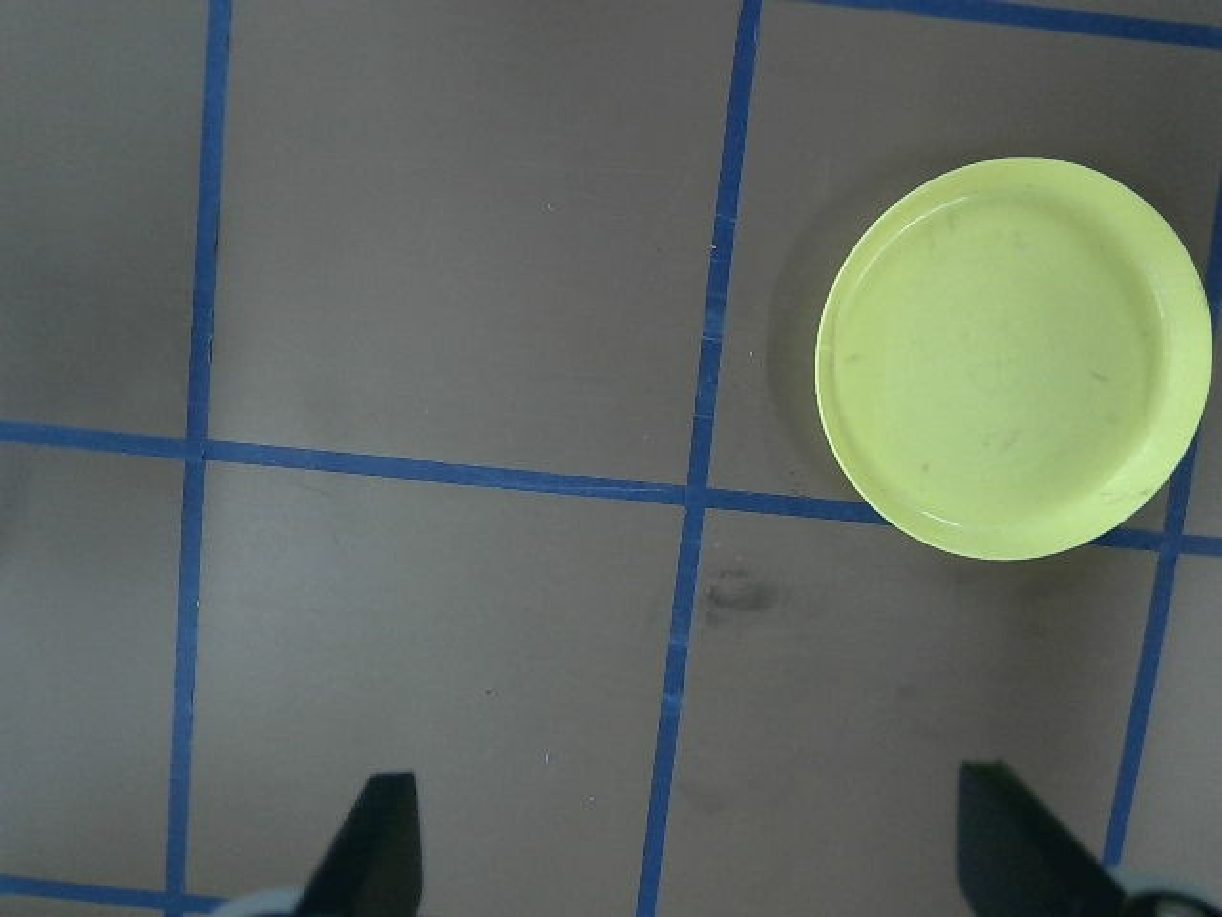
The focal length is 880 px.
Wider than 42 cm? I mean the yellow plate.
nope
